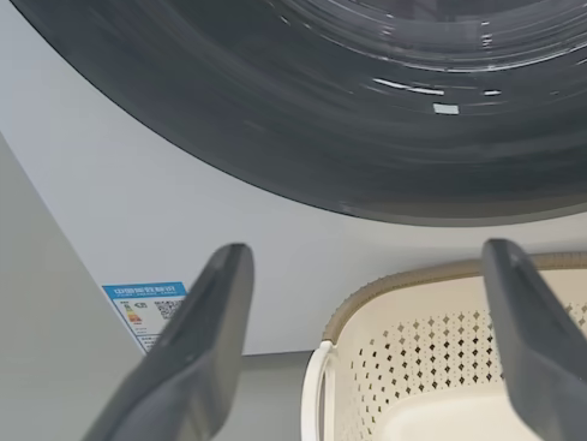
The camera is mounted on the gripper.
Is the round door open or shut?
The round door appears to be shut.
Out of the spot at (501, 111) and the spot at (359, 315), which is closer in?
the spot at (501, 111)
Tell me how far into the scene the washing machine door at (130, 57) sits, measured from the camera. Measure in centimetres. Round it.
about 28 cm
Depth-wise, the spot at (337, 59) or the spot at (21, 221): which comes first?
the spot at (337, 59)
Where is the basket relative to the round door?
The basket is below the round door, towards the right.
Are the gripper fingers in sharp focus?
No, the gripper fingers look blurry.
